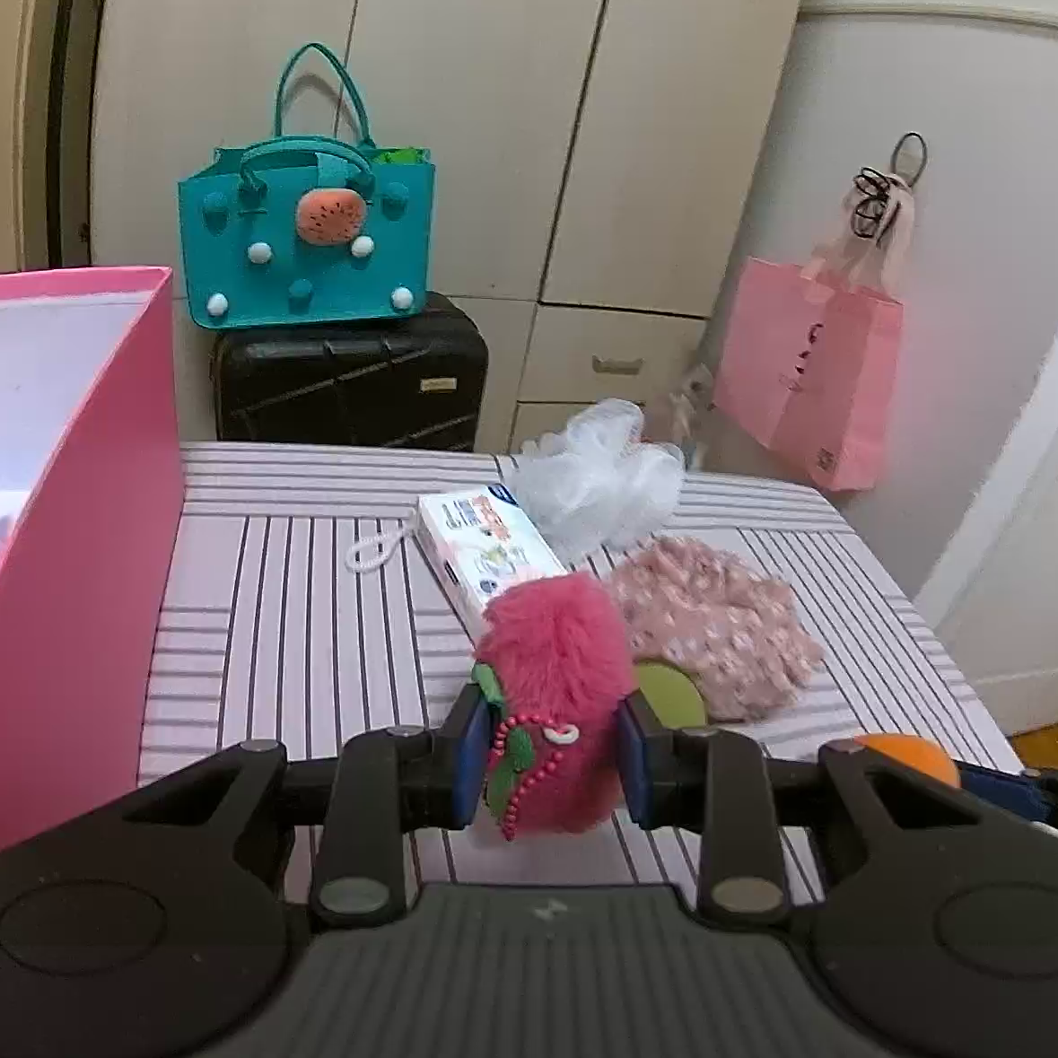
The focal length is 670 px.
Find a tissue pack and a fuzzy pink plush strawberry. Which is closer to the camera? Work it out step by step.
Tissue pack: at (485, 548), depth: about 26.7 cm
Fuzzy pink plush strawberry: at (553, 683), depth: about 13.6 cm
Compare the depths: 13.6 < 26.7
Closer to the camera: fuzzy pink plush strawberry
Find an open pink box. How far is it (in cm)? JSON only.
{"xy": [46, 575], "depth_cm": 11.3}
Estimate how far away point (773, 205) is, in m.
1.006
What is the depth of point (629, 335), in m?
1.153
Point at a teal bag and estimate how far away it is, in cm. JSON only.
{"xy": [310, 234], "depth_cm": 65.1}
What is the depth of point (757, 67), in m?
0.869
